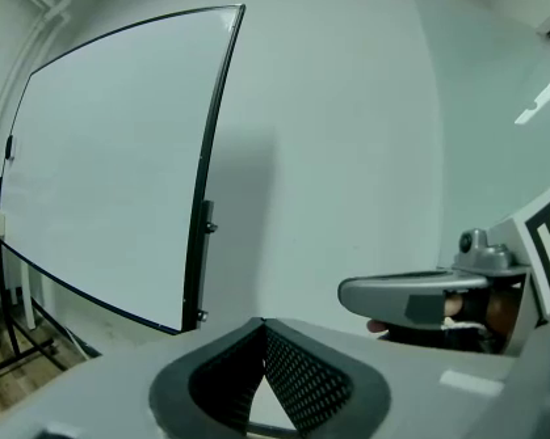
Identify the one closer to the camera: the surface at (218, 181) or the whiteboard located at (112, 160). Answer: the whiteboard located at (112, 160)
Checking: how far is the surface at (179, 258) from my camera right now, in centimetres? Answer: 39.3 centimetres
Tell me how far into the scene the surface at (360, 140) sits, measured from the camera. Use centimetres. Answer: 72.8 centimetres
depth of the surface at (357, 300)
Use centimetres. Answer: 13.5 centimetres
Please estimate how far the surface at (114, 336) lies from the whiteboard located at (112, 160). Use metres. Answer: 1.040 metres
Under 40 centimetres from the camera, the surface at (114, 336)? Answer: no
